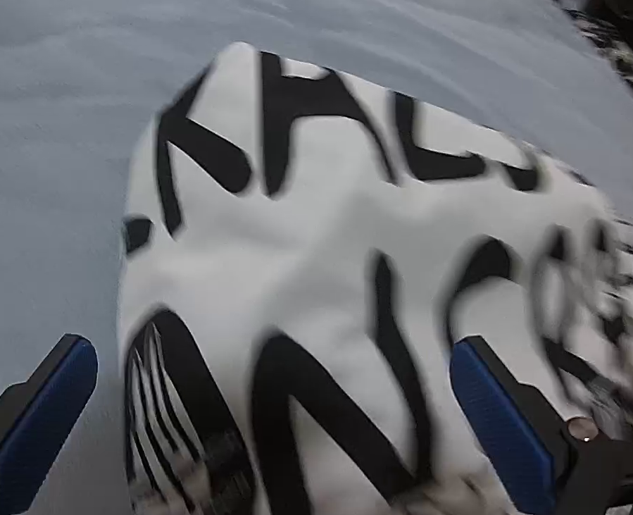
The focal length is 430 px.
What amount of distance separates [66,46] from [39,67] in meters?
0.030

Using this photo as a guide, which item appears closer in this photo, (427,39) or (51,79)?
(51,79)

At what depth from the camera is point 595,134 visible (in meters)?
0.393

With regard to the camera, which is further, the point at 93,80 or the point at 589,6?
the point at 589,6

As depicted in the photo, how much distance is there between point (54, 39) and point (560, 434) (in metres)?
0.361

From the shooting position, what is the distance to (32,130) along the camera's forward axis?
0.683 ft

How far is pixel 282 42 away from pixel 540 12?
507 millimetres

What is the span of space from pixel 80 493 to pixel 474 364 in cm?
15.3

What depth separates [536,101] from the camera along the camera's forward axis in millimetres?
382

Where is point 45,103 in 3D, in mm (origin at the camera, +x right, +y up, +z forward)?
(-170, 94, 220)

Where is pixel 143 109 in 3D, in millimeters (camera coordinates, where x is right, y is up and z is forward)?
(-105, 89, 238)

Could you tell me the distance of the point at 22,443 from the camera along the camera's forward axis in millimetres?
69

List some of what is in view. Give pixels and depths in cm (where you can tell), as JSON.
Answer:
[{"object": "blue bed", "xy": [17, 158], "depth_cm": 19.7}, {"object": "black-and-white printed garment", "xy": [341, 299]}]

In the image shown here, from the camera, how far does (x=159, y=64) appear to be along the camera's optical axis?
262 mm

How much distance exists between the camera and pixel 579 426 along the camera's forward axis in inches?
3.00

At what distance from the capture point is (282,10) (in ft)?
1.092

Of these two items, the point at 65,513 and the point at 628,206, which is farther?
the point at 628,206

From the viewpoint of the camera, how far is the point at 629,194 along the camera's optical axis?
1.169ft
